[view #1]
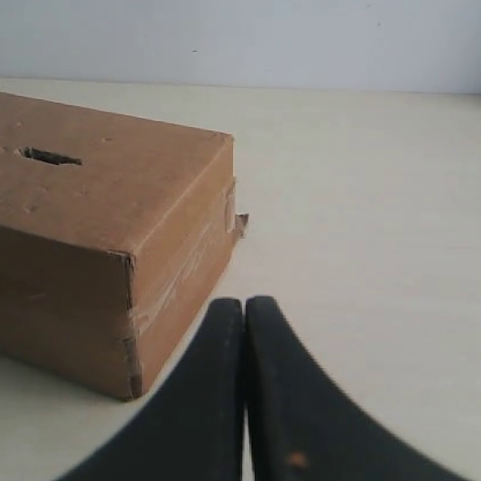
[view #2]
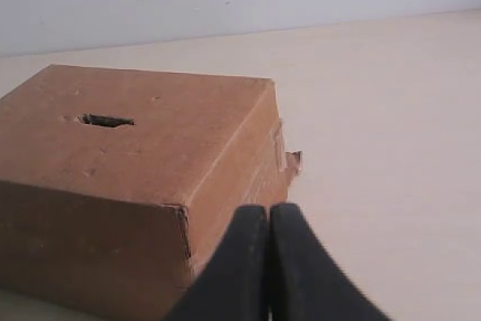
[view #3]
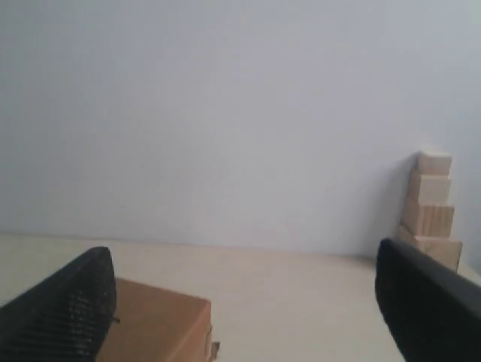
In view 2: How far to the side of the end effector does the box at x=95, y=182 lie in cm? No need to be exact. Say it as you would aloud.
nine centimetres left

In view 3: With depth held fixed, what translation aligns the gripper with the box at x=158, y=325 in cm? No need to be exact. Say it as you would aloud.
eight centimetres left, then twenty centimetres down

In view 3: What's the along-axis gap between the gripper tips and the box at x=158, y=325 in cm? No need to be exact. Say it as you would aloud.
nineteen centimetres

